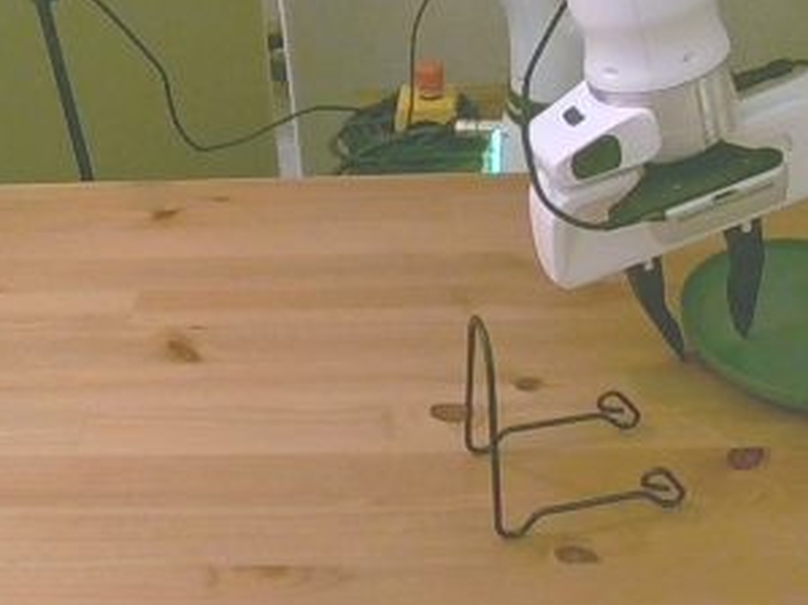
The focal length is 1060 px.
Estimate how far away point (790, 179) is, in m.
0.680
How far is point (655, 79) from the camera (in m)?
0.602
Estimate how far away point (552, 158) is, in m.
0.637
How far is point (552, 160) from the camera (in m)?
0.636
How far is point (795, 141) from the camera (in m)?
0.668
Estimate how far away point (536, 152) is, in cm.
65.4
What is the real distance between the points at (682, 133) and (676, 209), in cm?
6.9
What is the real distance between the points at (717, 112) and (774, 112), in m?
0.059
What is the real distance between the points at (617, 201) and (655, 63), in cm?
9.9
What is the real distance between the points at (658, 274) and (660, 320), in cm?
3.7
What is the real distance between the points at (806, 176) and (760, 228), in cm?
4.4
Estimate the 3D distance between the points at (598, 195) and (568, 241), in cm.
3.7
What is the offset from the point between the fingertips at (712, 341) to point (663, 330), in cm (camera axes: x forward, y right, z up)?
-2.8, -4.1, 1.0
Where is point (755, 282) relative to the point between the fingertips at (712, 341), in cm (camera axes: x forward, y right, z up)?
-3.1, 2.0, 4.3
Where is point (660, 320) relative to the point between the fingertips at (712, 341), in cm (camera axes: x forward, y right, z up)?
-3.3, -4.4, 1.7
